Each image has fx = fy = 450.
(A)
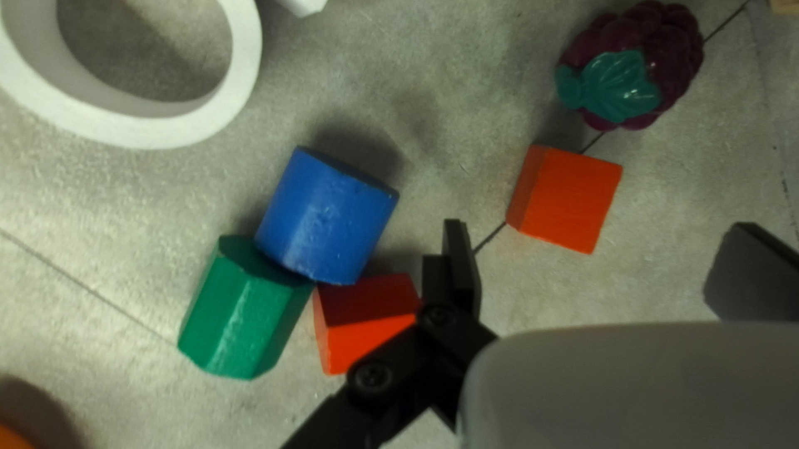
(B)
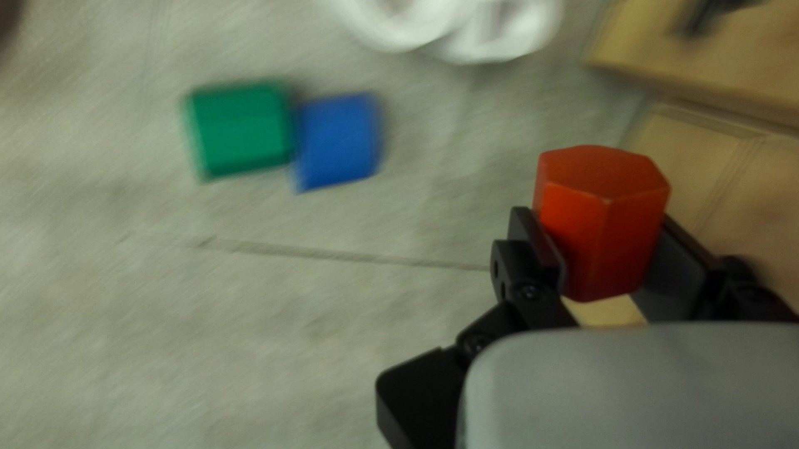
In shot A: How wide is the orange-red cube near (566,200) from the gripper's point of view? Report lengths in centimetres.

Around 4.0cm, I'd say.

